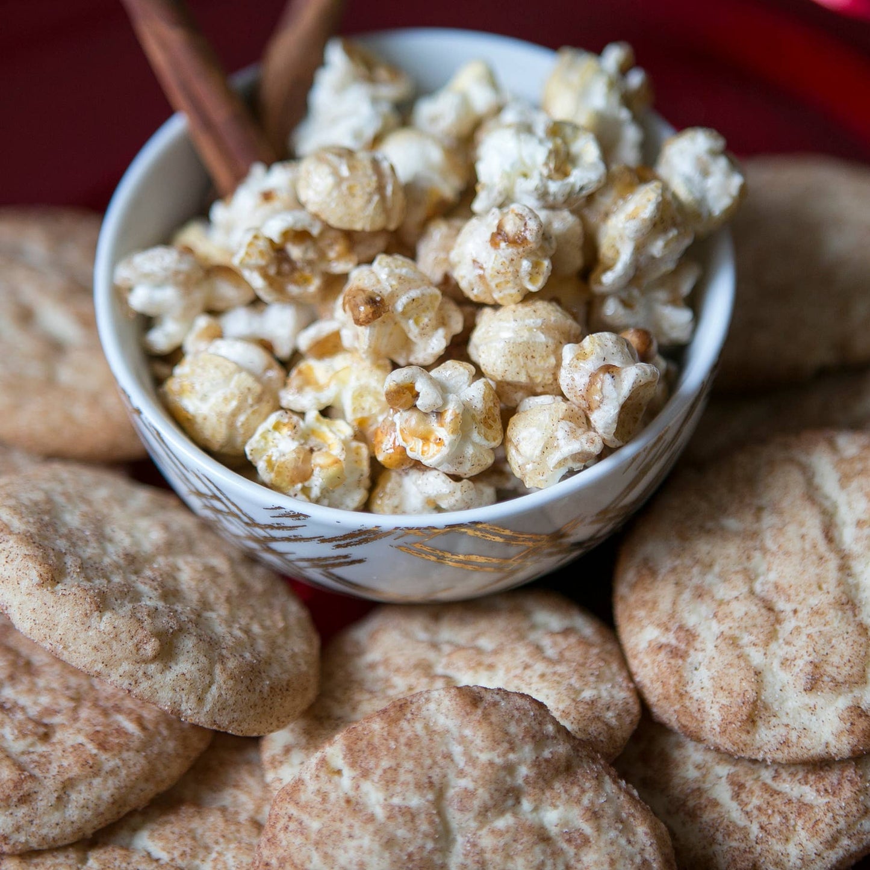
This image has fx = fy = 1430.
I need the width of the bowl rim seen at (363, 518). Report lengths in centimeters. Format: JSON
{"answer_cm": 11.5}
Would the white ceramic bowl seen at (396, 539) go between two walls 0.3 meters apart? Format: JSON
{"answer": true}
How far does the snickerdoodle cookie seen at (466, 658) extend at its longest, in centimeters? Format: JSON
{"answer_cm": 7.2}
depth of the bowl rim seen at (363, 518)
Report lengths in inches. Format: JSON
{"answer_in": 9.9}
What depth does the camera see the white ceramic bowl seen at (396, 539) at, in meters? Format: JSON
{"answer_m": 0.253}
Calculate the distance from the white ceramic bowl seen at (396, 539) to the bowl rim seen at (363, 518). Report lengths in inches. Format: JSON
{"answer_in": 0.3}
